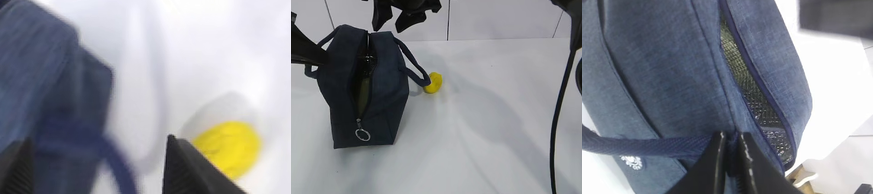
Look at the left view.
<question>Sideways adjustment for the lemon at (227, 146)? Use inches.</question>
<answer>4.3in to the right.</answer>
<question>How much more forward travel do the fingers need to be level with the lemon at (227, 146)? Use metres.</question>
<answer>Roughly 0.158m.</answer>
